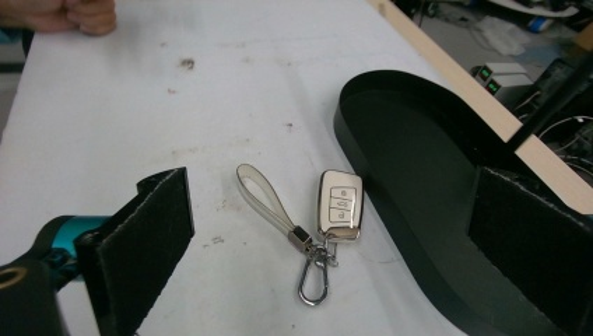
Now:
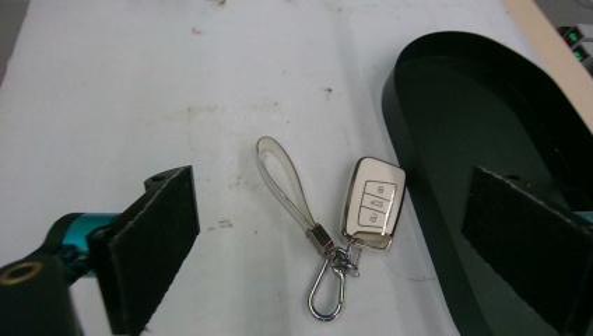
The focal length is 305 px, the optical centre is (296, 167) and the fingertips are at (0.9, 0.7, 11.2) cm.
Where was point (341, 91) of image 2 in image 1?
[300, 125]
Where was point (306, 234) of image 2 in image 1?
[288, 238]
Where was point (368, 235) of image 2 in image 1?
[339, 230]
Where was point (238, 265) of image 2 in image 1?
[233, 272]
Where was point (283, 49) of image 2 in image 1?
[247, 98]
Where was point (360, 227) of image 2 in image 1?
[331, 224]
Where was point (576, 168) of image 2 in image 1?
[492, 160]
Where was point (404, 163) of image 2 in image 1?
[359, 171]
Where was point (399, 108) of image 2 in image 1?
[349, 132]
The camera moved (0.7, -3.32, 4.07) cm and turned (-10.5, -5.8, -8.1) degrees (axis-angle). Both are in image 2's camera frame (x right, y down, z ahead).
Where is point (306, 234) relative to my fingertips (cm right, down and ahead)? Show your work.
In image 1: (288, 238)
Lens distortion: small
Without the rotation = (288, 238) rotated by (10.5, 5.8, 8.1) degrees = (313, 181)
Parallax in y = 181 − 234 = -53 px
Pixels from centre = 181 − 167 = 14 px
Depth = (focal length × move down − pixels from centre × move ahead) ÷ parallax = (305 × (-3.32) − 14 × 4.07) ÷ (-53) = (-1012.6 − 56.98) ÷ (-53) = -1069.58 ÷ (-53) = 20.2 cm
Right of the camera = (x − centre x) × depth ÷ focal length = (306 − 296) × 20.2 ÷ 305 = 0.7 cm
Down from the camera = (y − centre y) × depth ÷ focal length = (234 − 167) × 20.2 ÷ 305 = 4.4 cm
Offset = (right, down, depth) − fingertips = (0.7, 4.4, 20.2) − (0.9, 0.7, 11.2) = (-0.2, 3.7, 9.0) cm
Is that point where the fingertips would close? no
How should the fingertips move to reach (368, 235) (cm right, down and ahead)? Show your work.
In image 1: (339, 230)
Lens distortion: small
Without the rotation = (339, 230) rotated by (10.5, 5.8, 8.1) degrees = (364, 182)
Parallax in y = 182 − 235 = -53 px
Pixels from centre = 182 − 167 = 15 px
Depth = (focal length × move down − pixels from centre × move ahead) ÷ parallax = (305 × (-3.32) − 15 × 4.07) ÷ (-53) = (-1012.6 − 61.05) ÷ (-53) = -1073.65 ÷ (-53) = 20.3 cm
Right of the camera = (x − centre x) × depth ÷ focal length = (368 − 296) × 20.3 ÷ 305 = 4.8 cm
Down from the camera = (y − centre y) × depth ÷ focal length = (235 − 167) × 20.3 ÷ 305 = 4.5 cm
Offset = (right, down, depth) − fingertips = (4.8, 4.5, 20.3) − (0.9, 0.7, 11.2) = (3.9, 3.8, 9.1) cm
Is that point where the fingertips would close? no
